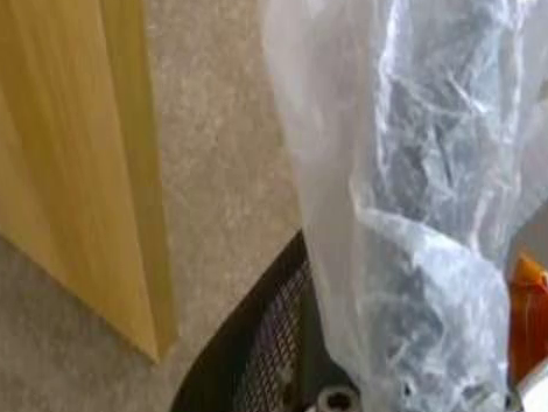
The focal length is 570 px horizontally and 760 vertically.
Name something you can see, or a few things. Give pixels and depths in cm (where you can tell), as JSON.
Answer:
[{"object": "clear bag liner", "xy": [413, 202]}, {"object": "wooden cabinet panel", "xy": [5, 62], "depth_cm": 30.7}]

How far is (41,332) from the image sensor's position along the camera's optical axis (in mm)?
461

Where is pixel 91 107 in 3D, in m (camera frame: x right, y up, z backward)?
(-0.086, 0.034, -0.282)

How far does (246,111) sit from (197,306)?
0.172 m

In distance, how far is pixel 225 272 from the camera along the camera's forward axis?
19.70 inches

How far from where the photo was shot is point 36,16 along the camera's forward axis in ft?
0.869

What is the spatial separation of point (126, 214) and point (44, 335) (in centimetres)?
18.1

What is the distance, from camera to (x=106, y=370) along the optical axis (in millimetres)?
452

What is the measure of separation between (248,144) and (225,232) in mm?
82

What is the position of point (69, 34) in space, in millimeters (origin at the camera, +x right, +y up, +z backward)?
(-87, 54, -257)

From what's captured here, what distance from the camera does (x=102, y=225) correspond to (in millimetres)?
356

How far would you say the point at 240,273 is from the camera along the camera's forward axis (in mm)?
501

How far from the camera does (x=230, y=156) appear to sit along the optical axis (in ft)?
1.822

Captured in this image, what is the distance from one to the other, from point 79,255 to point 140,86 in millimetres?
162

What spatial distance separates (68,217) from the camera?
38.1cm
